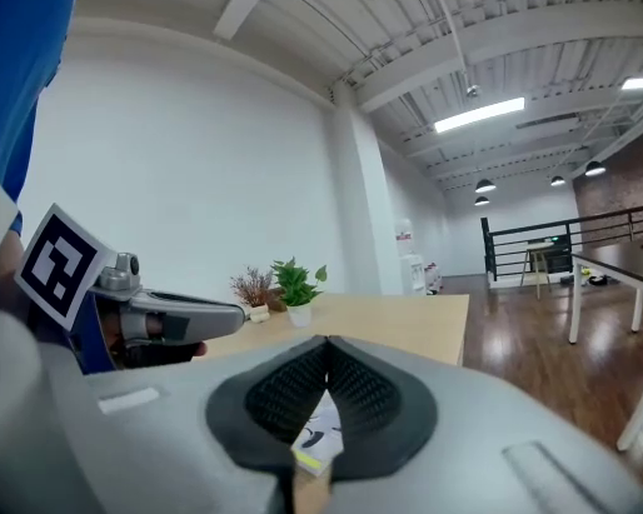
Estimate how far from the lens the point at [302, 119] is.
~1473mm.
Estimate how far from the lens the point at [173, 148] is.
~777mm.
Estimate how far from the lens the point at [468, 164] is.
~3568mm.
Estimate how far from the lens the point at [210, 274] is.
~932mm.
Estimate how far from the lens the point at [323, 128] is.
~1681mm.
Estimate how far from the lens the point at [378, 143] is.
~2509mm.
